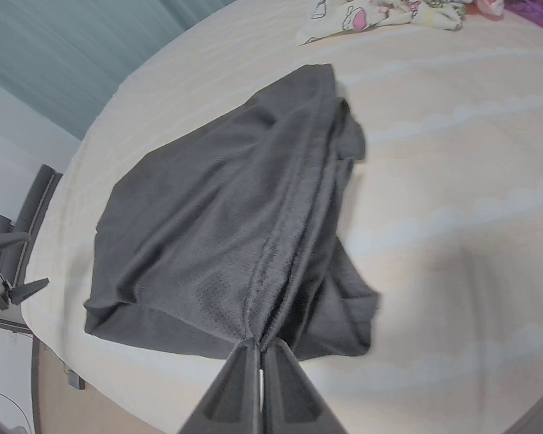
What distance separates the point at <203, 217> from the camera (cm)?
15.5 cm
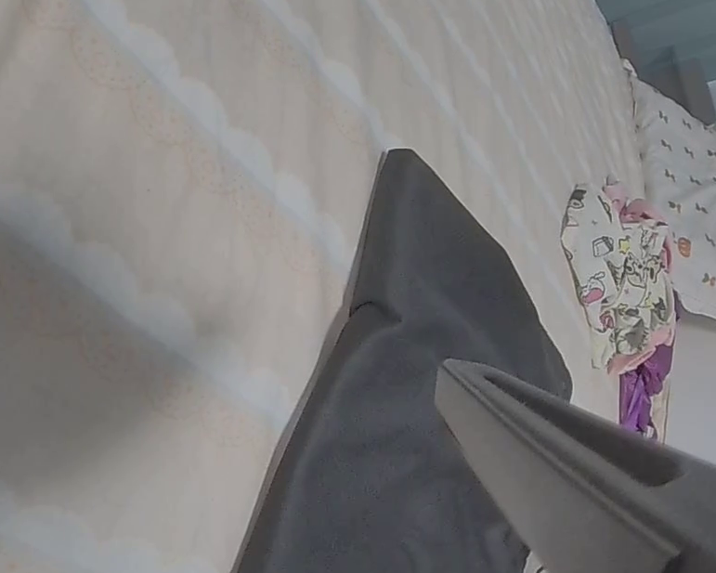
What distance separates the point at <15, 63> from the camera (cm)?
10.8 cm
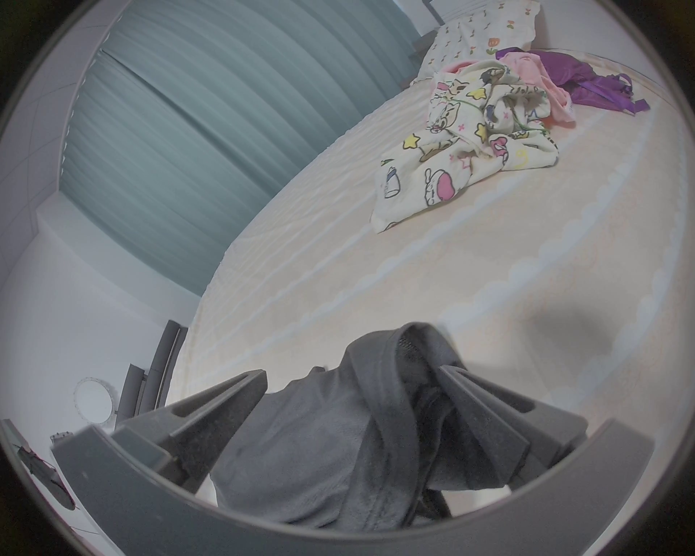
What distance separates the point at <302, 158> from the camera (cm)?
121.9 cm
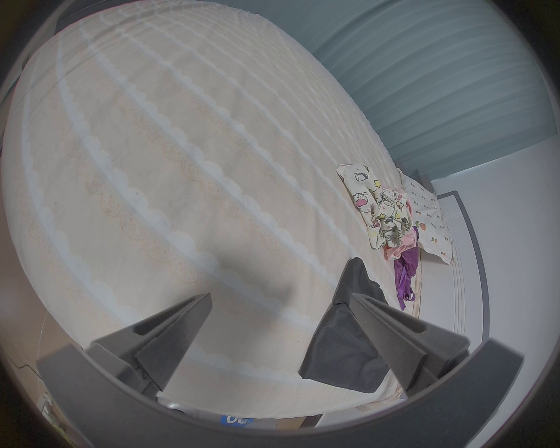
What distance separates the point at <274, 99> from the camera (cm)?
24.4 cm
